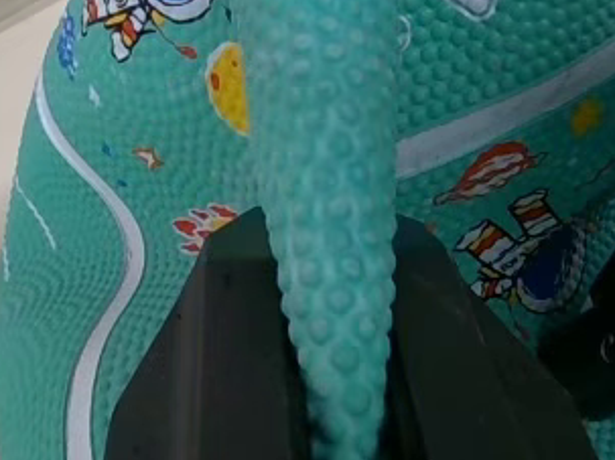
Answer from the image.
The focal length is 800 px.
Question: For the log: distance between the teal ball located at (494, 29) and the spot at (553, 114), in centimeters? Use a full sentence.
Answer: The teal ball located at (494, 29) and the spot at (553, 114) sit about 1.9 cm from each other.

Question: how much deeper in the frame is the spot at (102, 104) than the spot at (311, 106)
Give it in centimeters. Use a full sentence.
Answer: Depth-wise, the spot at (102, 104) exceeds the spot at (311, 106) by 5.7 cm.

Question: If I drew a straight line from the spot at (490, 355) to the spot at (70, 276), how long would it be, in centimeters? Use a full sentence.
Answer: Going straight from the spot at (490, 355) to the spot at (70, 276) covers 9.4 cm.

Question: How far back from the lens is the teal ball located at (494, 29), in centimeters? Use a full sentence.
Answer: The teal ball located at (494, 29) has a depth from the camera of 10.1 cm.

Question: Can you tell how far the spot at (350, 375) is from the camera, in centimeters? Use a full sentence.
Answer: The image puts the spot at (350, 375) at a depth of 6.3 cm.

